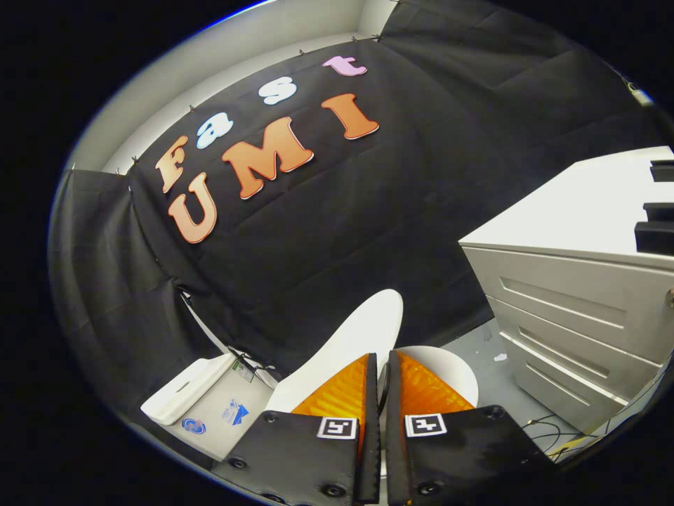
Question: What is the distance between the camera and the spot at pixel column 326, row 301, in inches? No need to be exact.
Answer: 43 in.

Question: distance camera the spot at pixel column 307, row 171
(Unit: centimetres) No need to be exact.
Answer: 97 cm.

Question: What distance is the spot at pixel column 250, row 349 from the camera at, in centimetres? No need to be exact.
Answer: 126 cm.

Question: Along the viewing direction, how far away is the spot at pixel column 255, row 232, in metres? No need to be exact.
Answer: 1.05 m.

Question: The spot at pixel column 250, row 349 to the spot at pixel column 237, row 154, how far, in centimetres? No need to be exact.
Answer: 126 cm.

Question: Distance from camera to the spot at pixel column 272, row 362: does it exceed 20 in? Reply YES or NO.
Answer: YES.

